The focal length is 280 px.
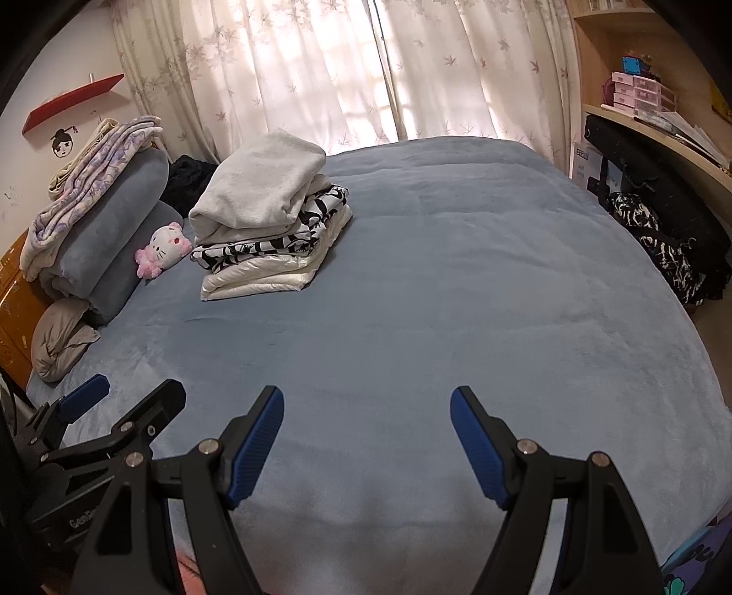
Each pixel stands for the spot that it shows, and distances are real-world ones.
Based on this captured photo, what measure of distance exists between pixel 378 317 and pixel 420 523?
0.953 feet

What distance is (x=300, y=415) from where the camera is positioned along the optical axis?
0.329 metres

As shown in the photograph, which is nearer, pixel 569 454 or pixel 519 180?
pixel 569 454

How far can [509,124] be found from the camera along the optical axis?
3.130 feet

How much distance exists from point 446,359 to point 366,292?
7.17 inches

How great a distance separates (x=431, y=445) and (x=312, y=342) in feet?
0.752

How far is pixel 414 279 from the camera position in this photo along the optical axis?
46.5 centimetres

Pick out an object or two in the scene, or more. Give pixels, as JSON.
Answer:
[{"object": "red wall shelf", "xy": [73, 103]}]

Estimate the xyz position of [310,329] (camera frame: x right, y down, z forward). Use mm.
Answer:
(-88, 24, 433)

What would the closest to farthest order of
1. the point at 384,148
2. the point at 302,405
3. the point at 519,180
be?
the point at 302,405 → the point at 519,180 → the point at 384,148

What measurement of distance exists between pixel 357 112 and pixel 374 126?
106 mm

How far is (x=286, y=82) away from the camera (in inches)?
37.77

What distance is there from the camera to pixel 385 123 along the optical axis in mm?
1131

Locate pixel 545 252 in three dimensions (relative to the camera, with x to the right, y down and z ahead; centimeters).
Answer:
(34.6, -11.9, 45.2)

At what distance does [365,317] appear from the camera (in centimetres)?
42.5

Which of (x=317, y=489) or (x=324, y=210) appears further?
(x=324, y=210)

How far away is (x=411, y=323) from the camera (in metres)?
0.400

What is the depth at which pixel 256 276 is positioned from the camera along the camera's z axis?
508 mm
